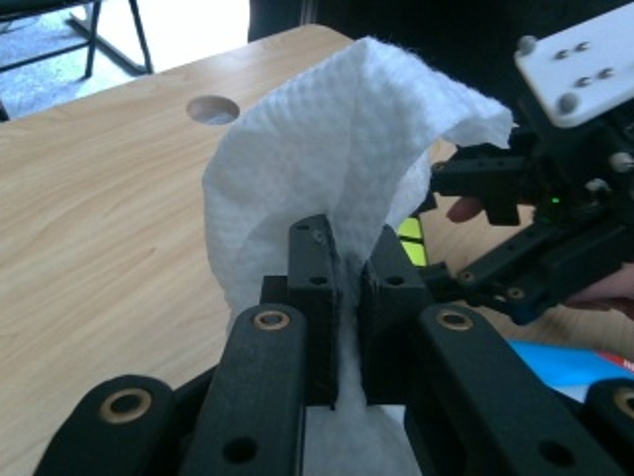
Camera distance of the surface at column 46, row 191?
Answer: I'd estimate 30.0 centimetres.
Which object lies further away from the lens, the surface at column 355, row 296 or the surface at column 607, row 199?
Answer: The surface at column 607, row 199, it's more distant.
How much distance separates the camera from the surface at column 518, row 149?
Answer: 23.5 centimetres.
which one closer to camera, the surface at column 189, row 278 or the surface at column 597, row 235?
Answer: Pretty sure it's the surface at column 597, row 235.
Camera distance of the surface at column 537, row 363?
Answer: Depth: 18.9 centimetres.
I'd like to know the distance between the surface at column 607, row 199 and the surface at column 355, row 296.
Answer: Estimated: 14.9 centimetres.
